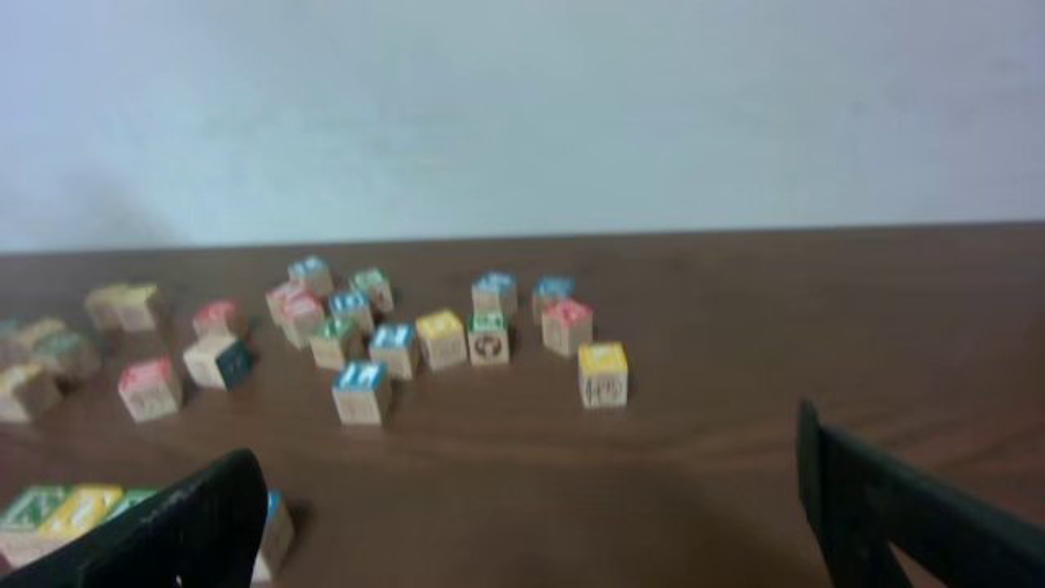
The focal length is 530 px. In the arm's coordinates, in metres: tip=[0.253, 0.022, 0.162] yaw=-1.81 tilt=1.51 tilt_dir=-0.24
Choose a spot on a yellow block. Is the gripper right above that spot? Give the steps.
Yellow block: pixel (604, 360)
Where the gripper would land: below the image
Gap right in the image ≈ 0.050 m
Gap up in the image ≈ 0.227 m
Image right, in the arm's axes = (cos(yaw), sin(yaw)) = (cos(-1.81), sin(-1.81)) = (-0.237, -0.972)
Image up, in the arm's axes = (-sin(yaw), cos(yaw)) = (0.972, -0.237)
Move = gap right * image right + gap up * image up = 0.050 * (-0.237, -0.972) + 0.227 * (0.972, -0.237) = (0.209, -0.102) m
Target = tip + move = (0.253, 0.022) + (0.209, -0.102) = (0.462, -0.080) m
Distance to move = sqrt(0.209^2 + (-0.102)^2) = 0.233 m
Lined up (within 0.02 m)? 0.233 >= 0.02, so no
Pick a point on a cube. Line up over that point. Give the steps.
Cube: pixel (361, 384)
Where the gripper would land: below the image
Gap right in the image ≈ -0.113 m
Gap up in the image ≈ 0.213 m
Image right, in the arm's axes = (cos(yaw), sin(yaw)) = (cos(-1.81), sin(-1.81)) = (-0.237, -0.972)
Image up, in the arm's axes = (-sin(yaw), cos(yaw)) = (0.972, -0.237)
Move = gap right * image right + gap up * image up = -0.113 * (-0.237, -0.972) + 0.213 * (0.972, -0.237) = (0.234, 0.059) m
Target = tip + move = (0.253, 0.022) + (0.234, 0.059) = (0.487, 0.081) m
Distance to move = sqrt(0.234^2 + 0.059^2) = 0.241 m
Already lined up (within 0.02 m)? 0.241 >= 0.02, so no
